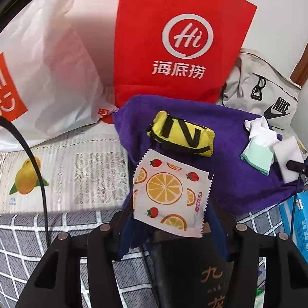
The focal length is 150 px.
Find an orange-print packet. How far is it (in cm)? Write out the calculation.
Position in the image: (168, 194)
Edges: (133, 180), (205, 209)
Size in the image = sqrt((205 - 133)**2 + (209 - 180)**2) = 78 px
True size ~ 5.8 cm
Distance = focal length * true size / size in the image = 150 * 5.8 / 78 = 11.2 cm
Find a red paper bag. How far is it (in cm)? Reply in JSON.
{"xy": [175, 52], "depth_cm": 19.8}
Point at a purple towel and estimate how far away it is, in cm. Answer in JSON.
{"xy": [228, 176], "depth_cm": 22.8}
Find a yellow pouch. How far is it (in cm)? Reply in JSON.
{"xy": [182, 135], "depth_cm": 22.9}
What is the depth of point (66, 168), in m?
0.177
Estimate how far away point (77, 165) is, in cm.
18.5
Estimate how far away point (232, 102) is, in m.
0.338
